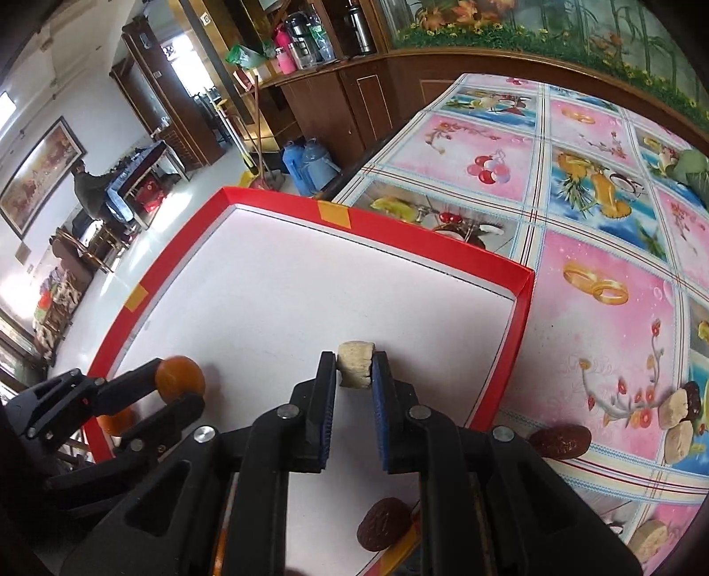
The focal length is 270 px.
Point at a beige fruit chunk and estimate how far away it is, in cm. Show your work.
Location: (355, 364)
Opposite edges: (351, 388), (357, 340)
Apparent span = √((357 − 351)² + (388 − 340)²) = 48 px
Physical span ≈ 2.3 cm
Distance from the camera = focal length × physical span / apparent span = 270 × 2.3 / 48 = 12.9 cm
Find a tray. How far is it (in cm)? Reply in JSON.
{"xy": [426, 242], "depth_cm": 14.3}
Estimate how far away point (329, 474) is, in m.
0.109
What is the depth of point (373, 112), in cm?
114.8
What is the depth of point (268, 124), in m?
1.588
